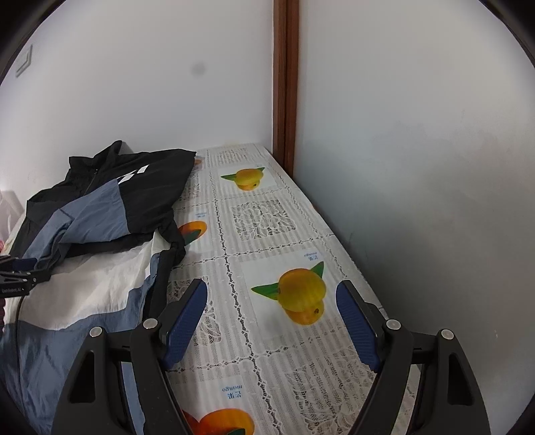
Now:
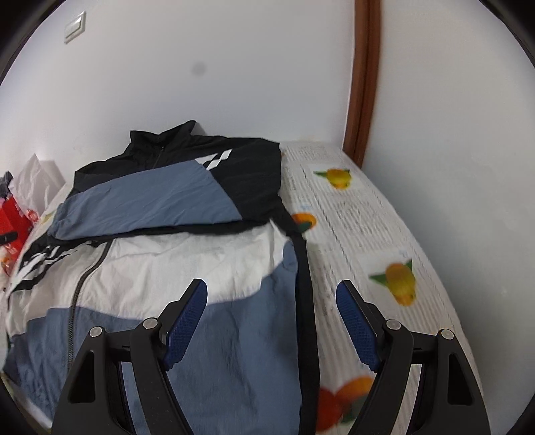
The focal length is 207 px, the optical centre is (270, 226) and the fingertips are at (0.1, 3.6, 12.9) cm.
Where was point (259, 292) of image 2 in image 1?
[127, 306]
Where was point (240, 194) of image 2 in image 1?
[134, 208]
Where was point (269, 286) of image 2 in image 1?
[132, 300]
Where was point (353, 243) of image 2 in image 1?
[242, 249]
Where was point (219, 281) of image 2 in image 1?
[99, 295]
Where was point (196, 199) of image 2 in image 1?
[101, 217]
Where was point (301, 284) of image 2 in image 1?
[152, 299]
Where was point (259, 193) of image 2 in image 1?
[152, 205]
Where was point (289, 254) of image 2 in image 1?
[153, 267]
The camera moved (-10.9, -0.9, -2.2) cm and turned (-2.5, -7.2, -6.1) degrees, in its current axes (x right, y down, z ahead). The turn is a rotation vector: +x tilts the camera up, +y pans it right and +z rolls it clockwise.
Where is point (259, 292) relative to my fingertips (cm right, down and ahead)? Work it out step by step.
Same point in image 1: (127, 306)
Lens distortion: too large to triangulate
Depth by eye: about 18.2 cm
Right of the camera: about -1.0 cm
Down from the camera: about 6.1 cm
Offset = (right, down, depth) - fingertips = (-1.0, 6.1, 18.2) - (0.1, 3.6, 12.9) = (-1.1, 2.5, 5.3) cm
If I closed now, would that point be between the fingertips? no
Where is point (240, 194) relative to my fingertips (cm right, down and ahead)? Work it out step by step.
Same point in image 1: (134, 208)
Lens distortion: too large to triangulate
Depth by eye: about 29.2 cm
Right of the camera: about -4.4 cm
Down from the camera: about -4.6 cm
Offset = (right, down, depth) - fingertips = (-4.4, -4.6, 29.2) - (0.1, 3.6, 12.9) = (-4.5, -8.2, 16.3) cm
If I closed now, would that point be between the fingertips? no
